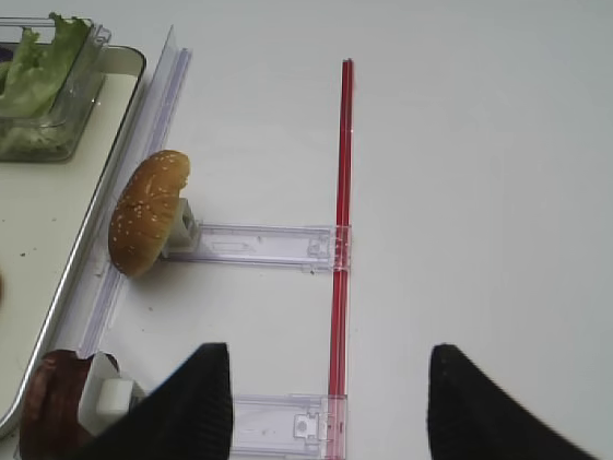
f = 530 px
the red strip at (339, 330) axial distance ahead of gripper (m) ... 0.218
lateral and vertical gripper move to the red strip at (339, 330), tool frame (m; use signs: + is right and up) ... 0.007, -0.120
